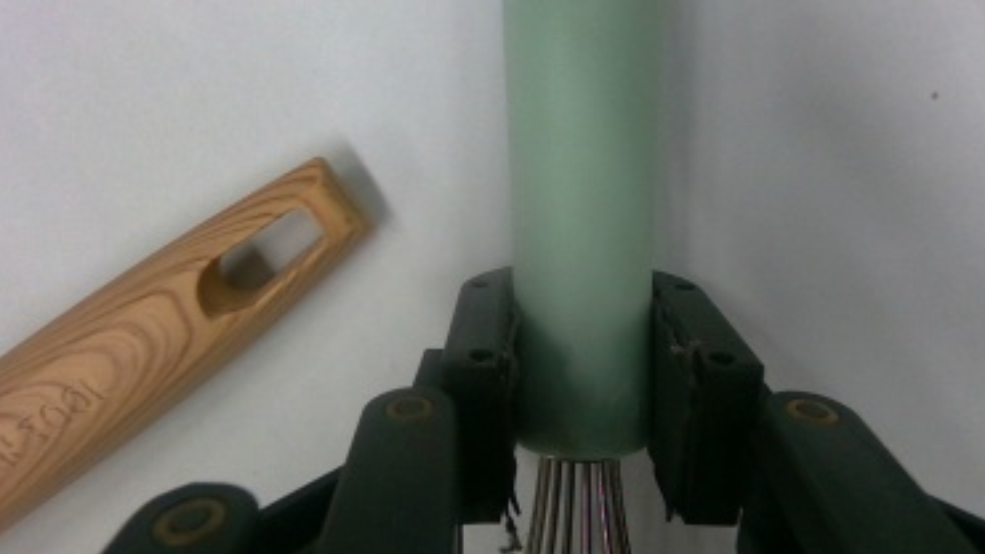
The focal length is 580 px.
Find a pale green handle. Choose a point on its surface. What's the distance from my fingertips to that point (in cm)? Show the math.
Where the fingertips would meet: pixel (563, 326), depth: about 11.2 cm
Pale green handle: pixel (579, 17), depth: about 7.2 cm
Forward = object depth - fingertip depth = 7.2 - 11.2 = -4.0 cm
Right of the fingertips: about -0.1 cm
Down from the fingertips: about -4.1 cm
Distance = sqrt(forward^2 + right^2 + down^2) = sqrt((-4.0)^2 + (-0.1)^2 + (-4.1)^2) = 5.7 cm
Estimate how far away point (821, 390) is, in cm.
11.3
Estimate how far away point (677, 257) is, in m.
0.11
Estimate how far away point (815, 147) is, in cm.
10.6
